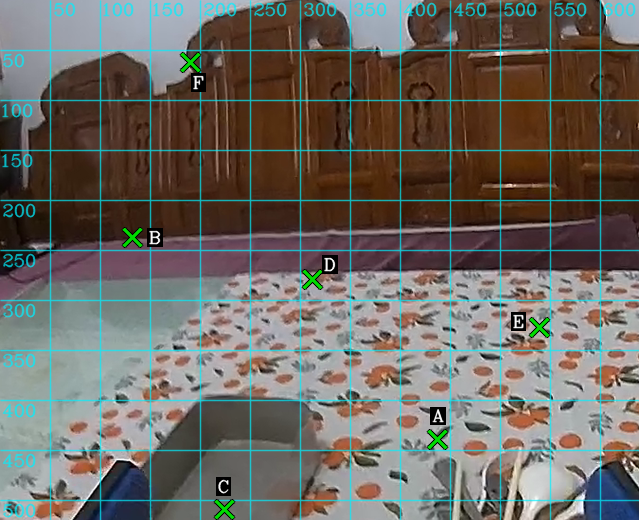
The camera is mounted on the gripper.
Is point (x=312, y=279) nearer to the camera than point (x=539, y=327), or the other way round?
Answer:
Point (x=539, y=327)
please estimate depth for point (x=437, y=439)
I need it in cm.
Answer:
51.2 cm
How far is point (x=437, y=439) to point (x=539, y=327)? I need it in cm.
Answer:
24.9 cm
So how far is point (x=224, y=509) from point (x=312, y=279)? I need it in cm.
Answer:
52.0 cm
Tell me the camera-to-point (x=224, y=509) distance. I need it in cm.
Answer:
46.1 cm
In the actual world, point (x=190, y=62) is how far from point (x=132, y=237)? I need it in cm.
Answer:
61.2 cm
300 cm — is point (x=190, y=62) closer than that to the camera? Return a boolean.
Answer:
True
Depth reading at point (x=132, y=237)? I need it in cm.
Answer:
192.2 cm
